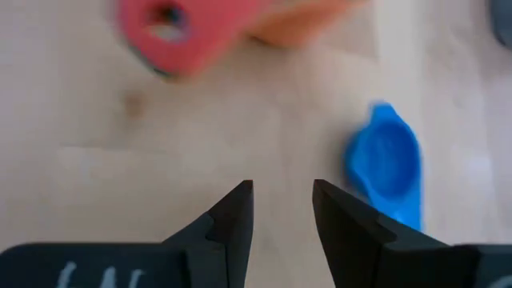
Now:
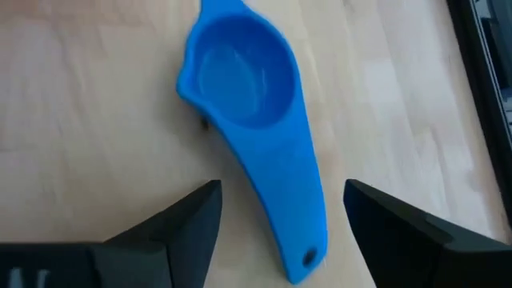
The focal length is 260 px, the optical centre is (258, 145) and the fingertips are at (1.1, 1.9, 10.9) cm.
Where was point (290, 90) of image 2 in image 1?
[414, 173]
